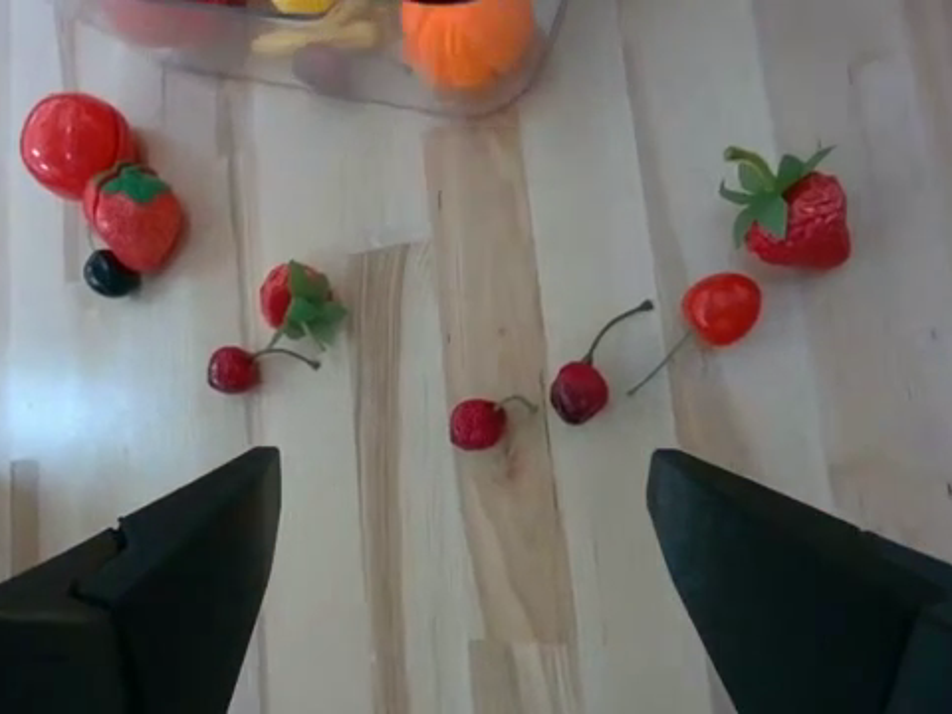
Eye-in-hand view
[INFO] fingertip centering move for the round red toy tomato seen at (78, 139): 17.3 cm to the left, 5.2 cm up.
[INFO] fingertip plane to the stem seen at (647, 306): 13.9 cm.
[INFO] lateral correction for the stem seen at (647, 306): Right.
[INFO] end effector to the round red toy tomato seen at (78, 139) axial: 23.5 cm.
